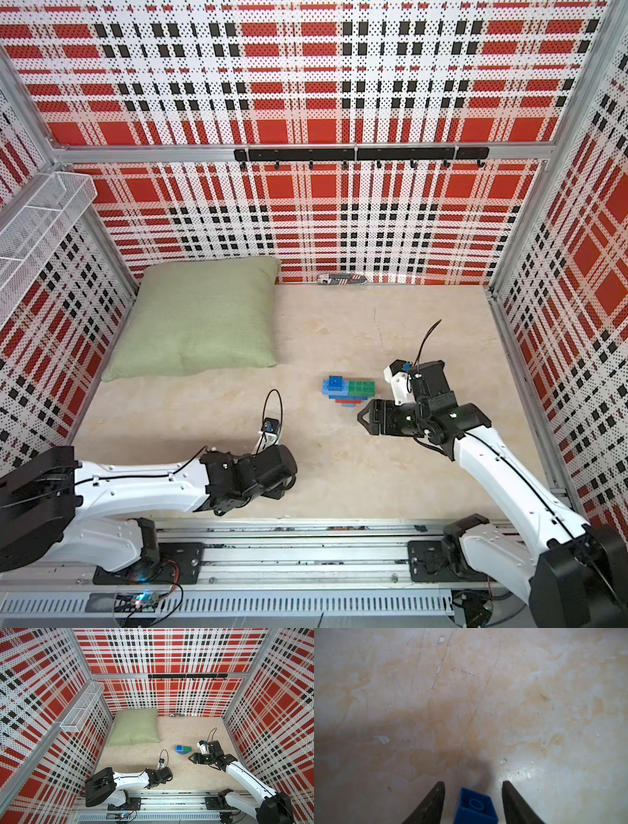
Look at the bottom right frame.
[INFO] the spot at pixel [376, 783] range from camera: 4.3 in
